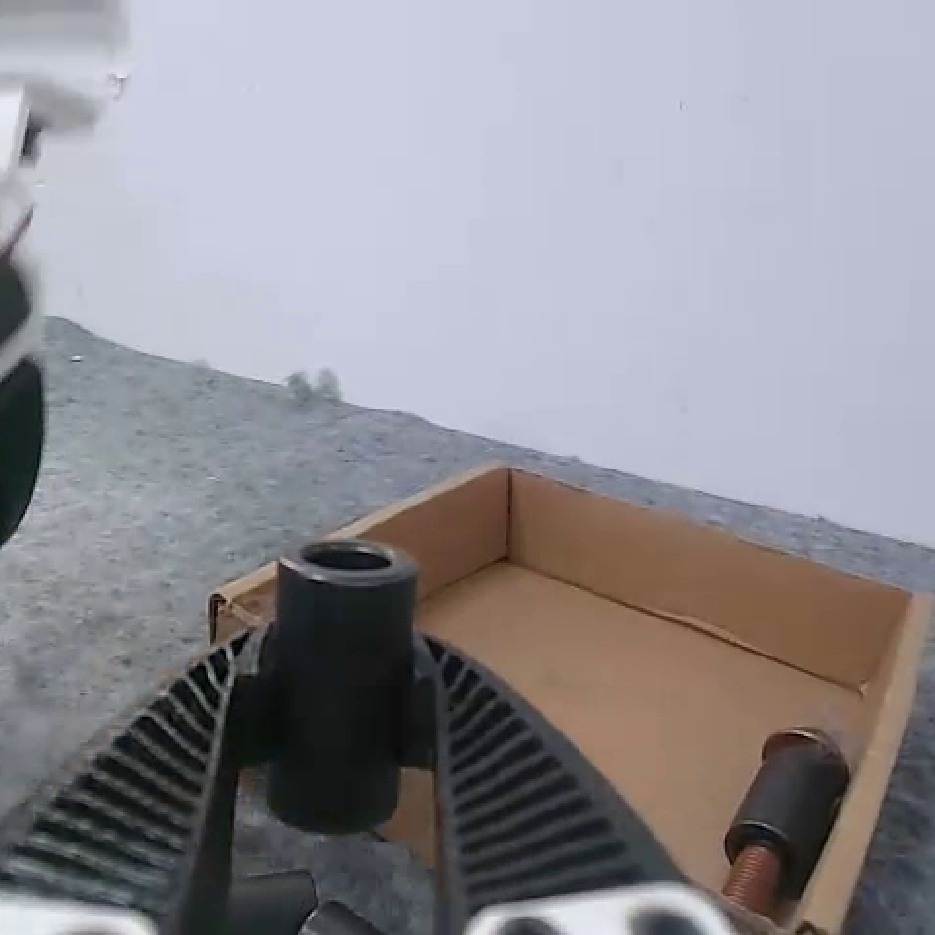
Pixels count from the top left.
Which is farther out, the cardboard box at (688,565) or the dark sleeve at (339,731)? the cardboard box
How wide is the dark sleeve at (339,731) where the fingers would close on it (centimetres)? approx. 1.9 centimetres
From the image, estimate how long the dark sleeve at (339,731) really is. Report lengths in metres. approx. 0.038 metres
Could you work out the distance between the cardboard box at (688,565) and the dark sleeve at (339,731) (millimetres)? approx. 225 millimetres
